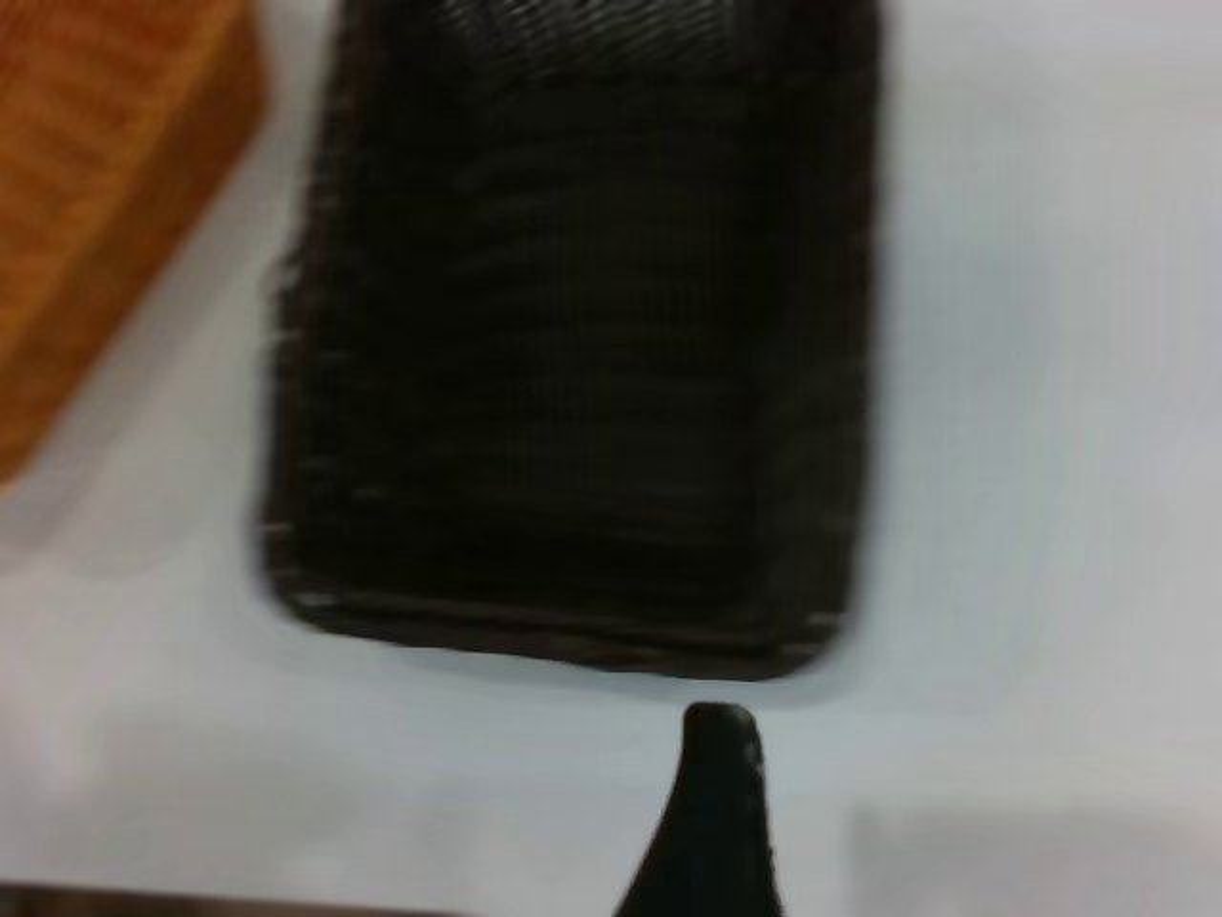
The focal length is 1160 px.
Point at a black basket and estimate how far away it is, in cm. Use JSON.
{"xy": [575, 354], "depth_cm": 52.1}
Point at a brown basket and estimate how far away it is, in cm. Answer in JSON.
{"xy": [176, 71], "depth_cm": 51.9}
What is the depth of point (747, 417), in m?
0.50
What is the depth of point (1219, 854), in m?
0.42
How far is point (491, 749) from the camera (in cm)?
47.8
